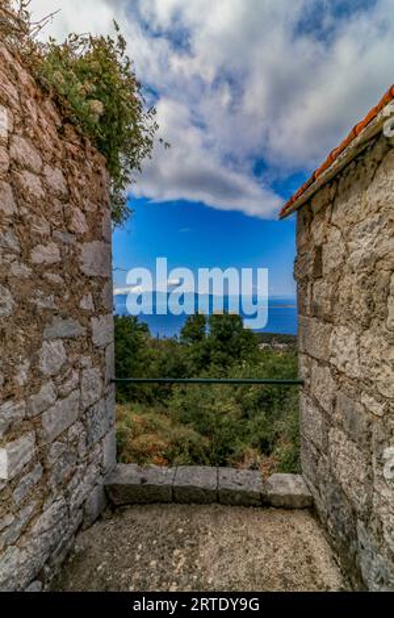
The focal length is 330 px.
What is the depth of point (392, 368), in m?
1.631
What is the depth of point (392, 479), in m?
1.628
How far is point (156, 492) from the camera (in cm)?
261.7
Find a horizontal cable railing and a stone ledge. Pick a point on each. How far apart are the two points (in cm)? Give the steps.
Horizontal cable railing: at (209, 380), depth ≈ 263.5 cm
Stone ledge: at (205, 485), depth ≈ 260.7 cm
Gap in the image plane ≈ 81.3 cm
Depth gap = 263.5 − 260.7 = 2.8 cm
Straight-line distance = √(gap in the image plane² + depth gap²) = √(81.3² + 2.8²) = 81.3 cm
